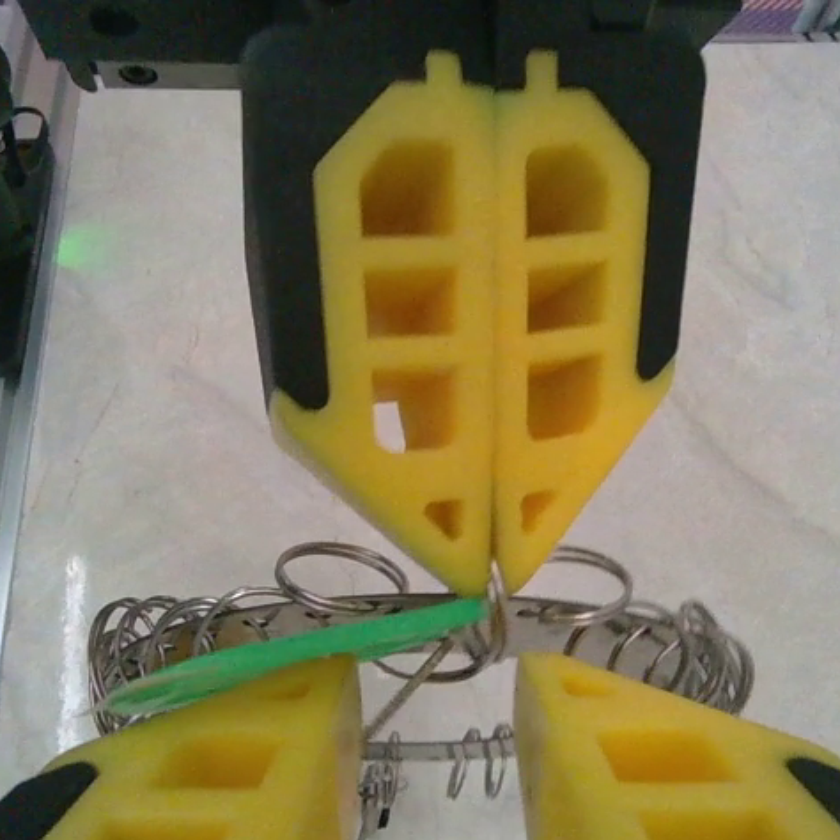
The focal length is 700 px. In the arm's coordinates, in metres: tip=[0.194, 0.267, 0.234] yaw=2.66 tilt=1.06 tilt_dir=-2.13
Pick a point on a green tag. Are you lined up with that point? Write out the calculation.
Green tag: at (284, 653)
Where the gripper would land if lowered vertically: (361, 826)
Gap right in the picture: about -0.020 m
Gap up in the picture: about 0.001 m
Picture right, in the arm's axes = (cos(yaw), sin(yaw)) = (cos(2.66), sin(2.66)) = (-0.886, 0.463)
Picture up, in the arm's axes = (-sin(yaw), cos(yaw)) = (-0.463, -0.886)
Move = gap right * picture right + gap up * picture up = -0.020 * (-0.886, 0.463) + 0.001 * (-0.463, -0.886) = (0.017, -0.010) m
New position = tip + move = (0.194, 0.267) + (0.017, -0.010) = (0.211, 0.257) m
Length of the move = sqrt(0.017^2 + (-0.010)^2) = 0.01972 m
Lined up (within 0.02 m)? 0.01972 < 0.02, so yes
